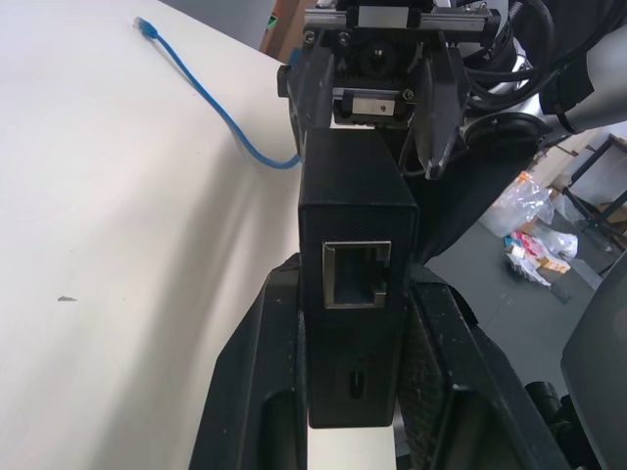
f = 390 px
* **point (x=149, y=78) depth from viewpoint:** 34.8 cm
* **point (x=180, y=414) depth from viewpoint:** 16.0 cm
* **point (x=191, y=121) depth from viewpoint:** 32.7 cm
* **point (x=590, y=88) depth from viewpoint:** 27.1 cm
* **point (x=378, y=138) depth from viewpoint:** 10.0 cm
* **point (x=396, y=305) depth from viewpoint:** 7.3 cm
